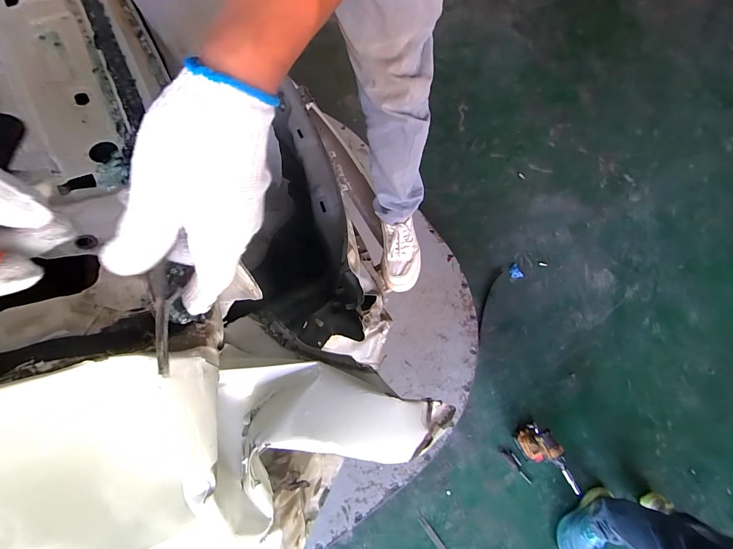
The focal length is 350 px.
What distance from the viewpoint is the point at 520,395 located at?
1.452 metres

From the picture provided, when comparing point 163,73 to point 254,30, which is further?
point 163,73

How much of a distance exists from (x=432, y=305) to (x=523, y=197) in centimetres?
85.0

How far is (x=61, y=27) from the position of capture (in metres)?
0.381

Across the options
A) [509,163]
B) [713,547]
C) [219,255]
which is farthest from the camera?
[509,163]

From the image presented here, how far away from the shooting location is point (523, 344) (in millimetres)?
1557

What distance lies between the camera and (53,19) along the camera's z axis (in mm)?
383

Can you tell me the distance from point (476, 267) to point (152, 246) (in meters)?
1.621

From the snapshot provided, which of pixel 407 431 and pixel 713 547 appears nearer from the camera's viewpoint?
pixel 407 431

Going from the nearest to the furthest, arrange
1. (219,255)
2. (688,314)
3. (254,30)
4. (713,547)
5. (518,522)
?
(254,30), (219,255), (713,547), (518,522), (688,314)

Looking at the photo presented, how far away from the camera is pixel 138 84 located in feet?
1.173

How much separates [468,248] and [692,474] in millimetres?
1239

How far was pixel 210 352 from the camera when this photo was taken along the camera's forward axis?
0.909ft

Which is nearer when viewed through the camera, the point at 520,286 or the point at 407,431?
the point at 407,431

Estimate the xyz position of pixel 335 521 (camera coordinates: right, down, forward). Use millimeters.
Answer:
(-96, 779, 1096)

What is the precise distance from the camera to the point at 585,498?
1.241 meters

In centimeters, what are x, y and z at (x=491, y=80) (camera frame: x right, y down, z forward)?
(77.9, -121.3, 217.1)

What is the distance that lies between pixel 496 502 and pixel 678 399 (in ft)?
2.961

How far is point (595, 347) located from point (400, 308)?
34.92 inches

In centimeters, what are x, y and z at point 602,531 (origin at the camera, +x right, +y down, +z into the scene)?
(77.6, 84.6, 114.0)

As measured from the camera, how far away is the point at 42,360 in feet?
0.693

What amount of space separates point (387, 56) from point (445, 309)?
1.116 meters

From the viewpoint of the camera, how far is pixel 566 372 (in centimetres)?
147.0
